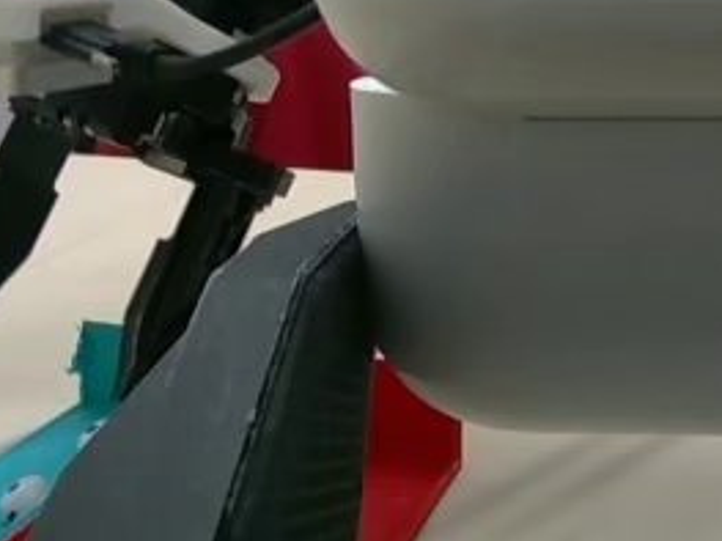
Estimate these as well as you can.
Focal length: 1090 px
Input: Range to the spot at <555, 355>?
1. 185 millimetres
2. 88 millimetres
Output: 2
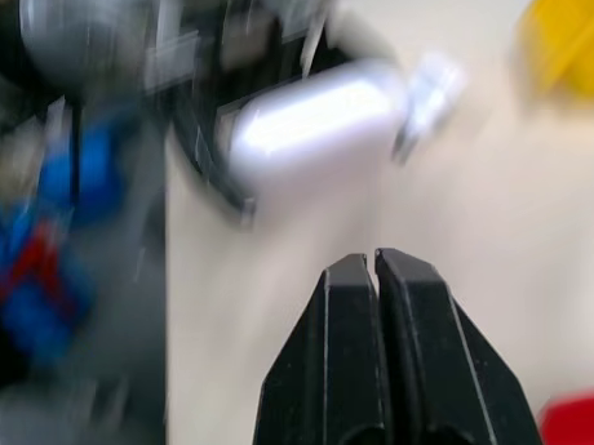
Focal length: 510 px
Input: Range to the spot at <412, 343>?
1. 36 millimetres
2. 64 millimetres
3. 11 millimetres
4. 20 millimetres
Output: 2
